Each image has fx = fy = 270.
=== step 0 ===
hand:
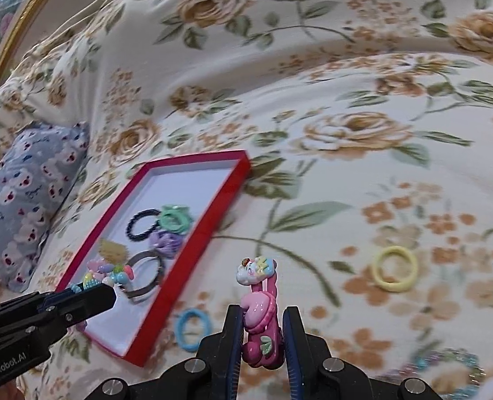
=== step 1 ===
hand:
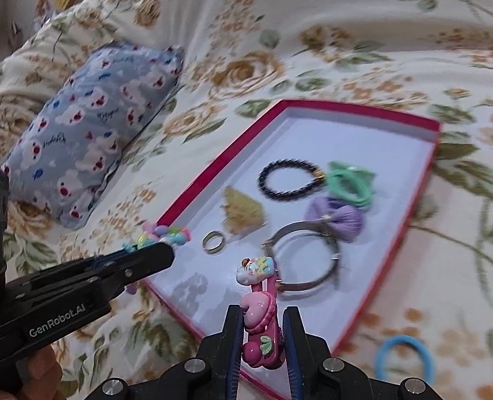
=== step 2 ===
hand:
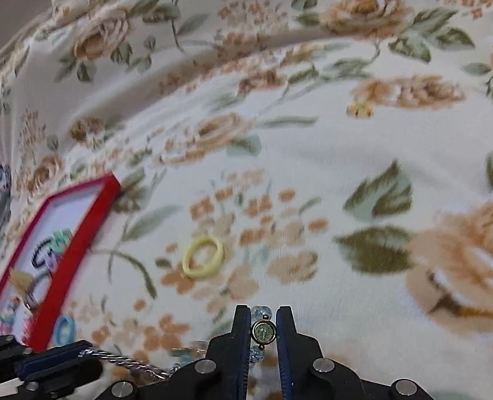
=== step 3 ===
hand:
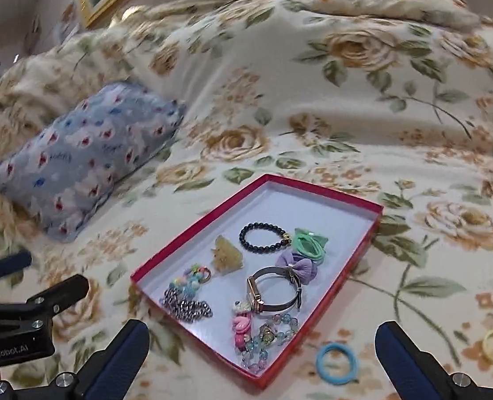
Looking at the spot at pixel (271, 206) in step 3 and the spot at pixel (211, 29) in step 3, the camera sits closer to the spot at pixel (271, 206) in step 3.
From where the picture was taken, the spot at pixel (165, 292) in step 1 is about 241 millimeters away.
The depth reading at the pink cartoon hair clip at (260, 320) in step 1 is 105 millimeters.
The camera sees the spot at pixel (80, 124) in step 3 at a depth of 610 millimeters.
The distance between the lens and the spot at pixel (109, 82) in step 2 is 536 millimeters.
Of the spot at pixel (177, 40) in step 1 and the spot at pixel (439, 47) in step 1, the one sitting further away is the spot at pixel (177, 40) in step 1.
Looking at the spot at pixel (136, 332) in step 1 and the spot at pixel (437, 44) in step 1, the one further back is the spot at pixel (437, 44) in step 1.
